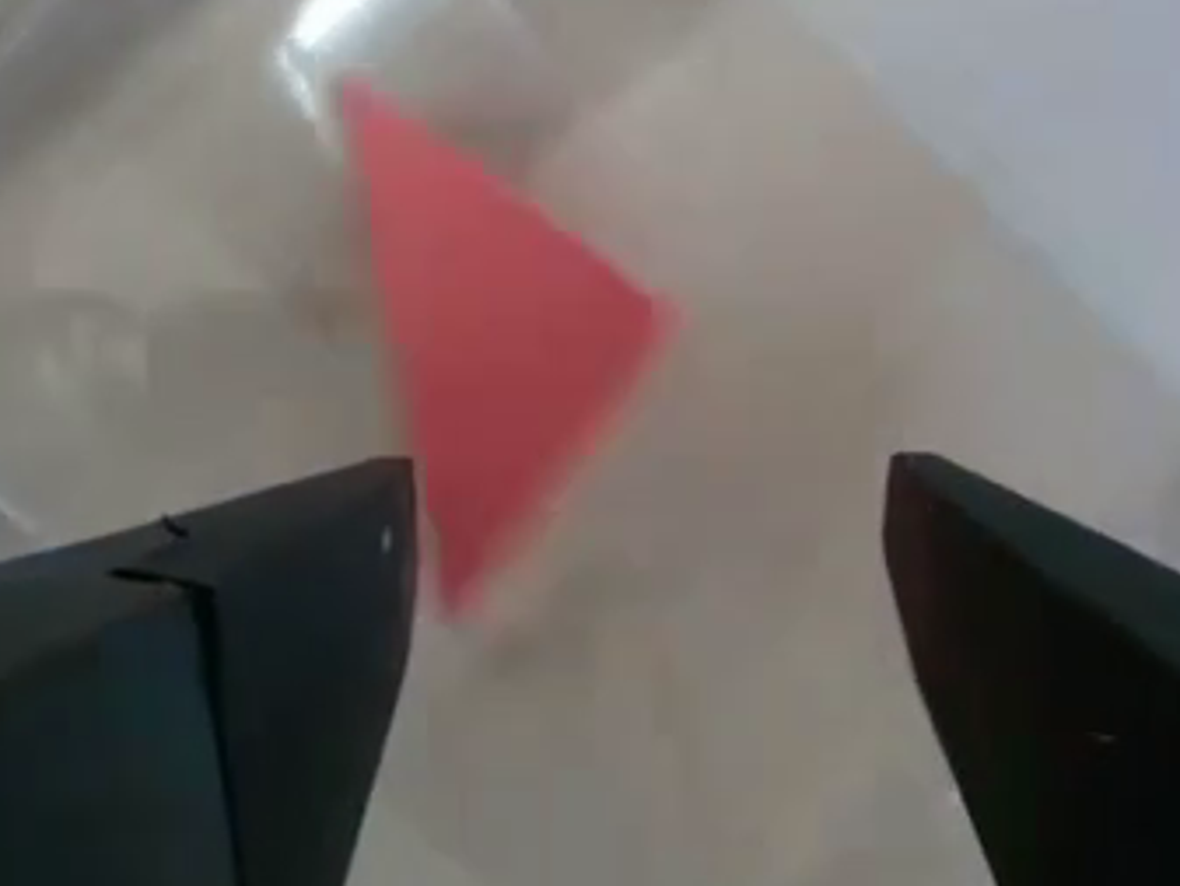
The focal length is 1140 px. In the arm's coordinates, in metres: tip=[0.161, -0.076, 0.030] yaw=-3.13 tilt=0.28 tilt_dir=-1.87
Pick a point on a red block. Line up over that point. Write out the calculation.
Red block: at (519, 323)
Going straight down, the gripper lands at: (601, 429)
Offset right in the picture ≈ -0.011 m
Offset up in the picture ≈ 0.014 m
Picture right, in the arm's axes = (cos(yaw), sin(yaw)) = (cos(-3.13), sin(-3.13)) = (-1.000, -0.012)
Picture up, in the arm's axes = (-sin(yaw), cos(yaw)) = (0.012, -1.000)
Move = offset right · picture right + offset up · picture up = -0.011 · (-1.000, -0.012) + 0.014 · (0.012, -1.000) = (0.011, -0.014) m
New position = tip + move = (0.161, -0.076) + (0.011, -0.014) = (0.172, -0.090) m
Distance to move = √(0.011² + (-0.014)²) = 0.018 m
Lined up to begin with (within 0.02 m)? 0.018 < 0.02, so yes
